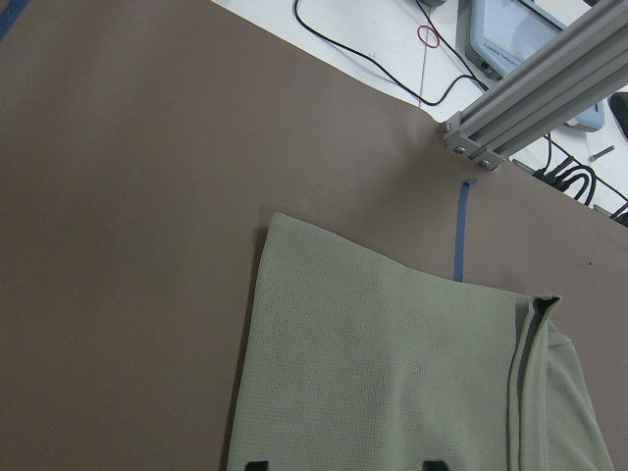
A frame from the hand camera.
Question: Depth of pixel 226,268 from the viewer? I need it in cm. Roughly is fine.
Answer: 32 cm

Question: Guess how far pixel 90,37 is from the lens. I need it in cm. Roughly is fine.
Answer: 33 cm

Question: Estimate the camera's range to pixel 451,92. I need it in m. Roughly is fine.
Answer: 0.68 m

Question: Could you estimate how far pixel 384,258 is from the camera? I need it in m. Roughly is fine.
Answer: 0.38 m

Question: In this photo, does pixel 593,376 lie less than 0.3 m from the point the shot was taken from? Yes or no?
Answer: no

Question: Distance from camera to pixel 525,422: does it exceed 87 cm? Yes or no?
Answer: no

